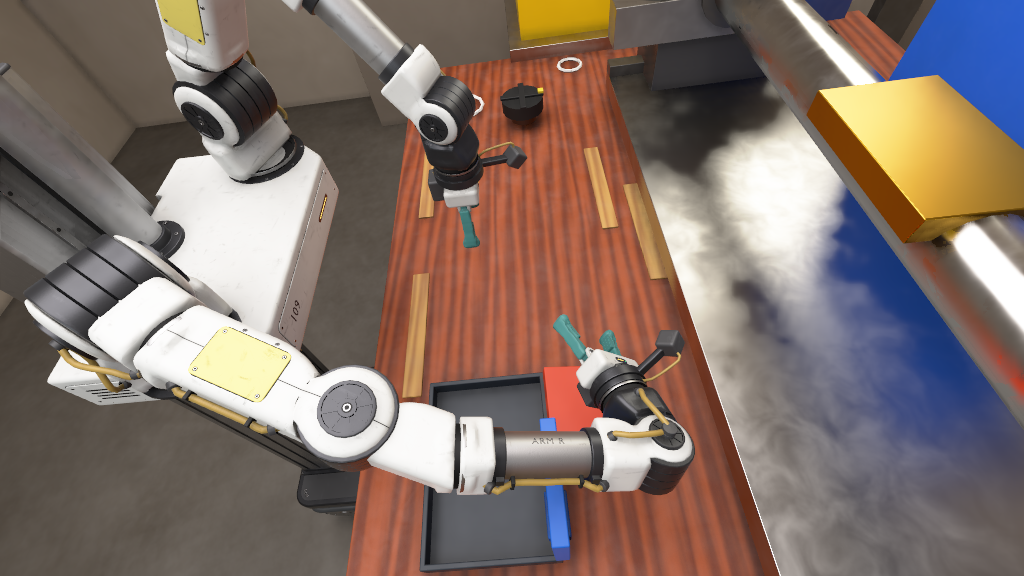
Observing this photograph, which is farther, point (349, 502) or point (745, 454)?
point (349, 502)

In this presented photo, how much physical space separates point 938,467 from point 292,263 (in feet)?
2.983

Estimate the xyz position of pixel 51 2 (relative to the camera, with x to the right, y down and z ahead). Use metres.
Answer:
(-2.410, -1.494, 2.339)

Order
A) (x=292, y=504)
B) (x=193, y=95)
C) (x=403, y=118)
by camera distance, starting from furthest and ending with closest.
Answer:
(x=403, y=118)
(x=292, y=504)
(x=193, y=95)

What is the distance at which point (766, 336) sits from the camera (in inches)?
28.60

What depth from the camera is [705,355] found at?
71.9 centimetres

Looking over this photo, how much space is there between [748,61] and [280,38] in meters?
2.539

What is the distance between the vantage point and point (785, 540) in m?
0.565

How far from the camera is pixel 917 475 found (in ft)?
1.936

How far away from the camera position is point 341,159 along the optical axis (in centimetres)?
250.2

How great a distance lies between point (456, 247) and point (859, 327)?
0.757 metres

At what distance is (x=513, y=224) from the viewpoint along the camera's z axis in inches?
40.45

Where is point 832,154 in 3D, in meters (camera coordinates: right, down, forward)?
(0.461, -0.192, 0.642)

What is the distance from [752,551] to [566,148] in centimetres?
92.9

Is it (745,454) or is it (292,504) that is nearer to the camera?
(745,454)

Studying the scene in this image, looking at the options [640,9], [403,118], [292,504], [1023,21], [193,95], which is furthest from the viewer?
[403,118]

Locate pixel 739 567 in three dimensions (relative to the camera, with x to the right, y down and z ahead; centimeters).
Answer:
(31.1, 38.2, 61.1)

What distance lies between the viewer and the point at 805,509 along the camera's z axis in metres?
0.582

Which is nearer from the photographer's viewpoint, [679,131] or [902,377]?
[902,377]

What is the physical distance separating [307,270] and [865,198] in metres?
0.772

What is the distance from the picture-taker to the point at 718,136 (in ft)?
3.350

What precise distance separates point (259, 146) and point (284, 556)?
127.1 cm

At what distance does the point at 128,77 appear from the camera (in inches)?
105.30
